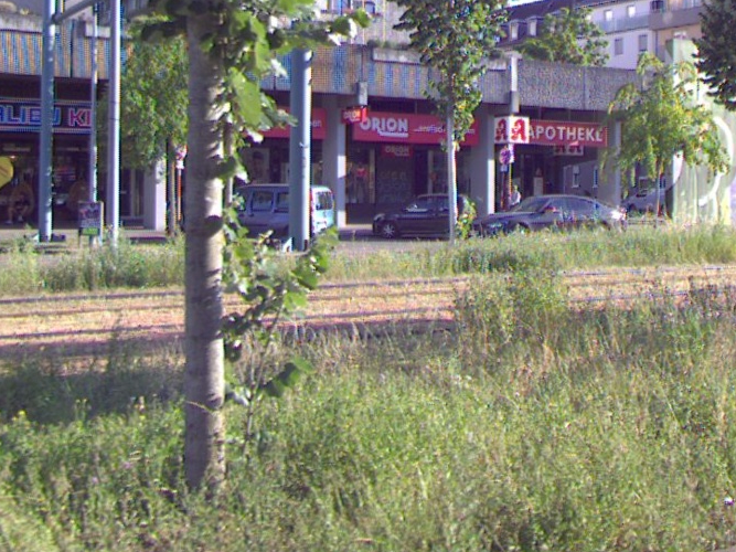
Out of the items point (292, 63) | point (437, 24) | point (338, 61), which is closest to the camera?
point (292, 63)

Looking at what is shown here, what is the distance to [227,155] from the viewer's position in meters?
4.55

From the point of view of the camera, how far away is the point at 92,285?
1372 cm

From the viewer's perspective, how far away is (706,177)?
1993 inches

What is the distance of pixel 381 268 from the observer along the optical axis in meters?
16.2

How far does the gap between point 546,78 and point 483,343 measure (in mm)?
37724

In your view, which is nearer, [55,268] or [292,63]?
[55,268]

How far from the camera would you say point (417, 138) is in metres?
49.9

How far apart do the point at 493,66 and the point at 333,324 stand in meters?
34.7

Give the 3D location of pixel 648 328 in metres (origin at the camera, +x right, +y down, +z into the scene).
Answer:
(2.18, 0.39, 8.45)

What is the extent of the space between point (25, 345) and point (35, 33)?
90.5 ft

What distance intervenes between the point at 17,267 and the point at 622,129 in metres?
31.8

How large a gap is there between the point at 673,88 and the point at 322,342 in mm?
36797

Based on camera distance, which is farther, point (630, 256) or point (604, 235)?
point (604, 235)

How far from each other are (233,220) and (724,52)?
23.1 meters

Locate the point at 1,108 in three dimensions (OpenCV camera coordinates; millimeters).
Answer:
(-11760, -5183, 35035)

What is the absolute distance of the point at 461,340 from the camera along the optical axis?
816 centimetres

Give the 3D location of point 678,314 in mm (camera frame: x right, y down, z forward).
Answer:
(2480, 284, 8674)

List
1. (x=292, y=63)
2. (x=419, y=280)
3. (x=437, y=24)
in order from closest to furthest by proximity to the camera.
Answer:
(x=419, y=280) < (x=292, y=63) < (x=437, y=24)

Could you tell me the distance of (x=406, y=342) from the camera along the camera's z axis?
27.0ft

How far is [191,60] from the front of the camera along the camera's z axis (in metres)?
4.34

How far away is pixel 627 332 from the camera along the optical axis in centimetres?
781

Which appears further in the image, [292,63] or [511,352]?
[292,63]
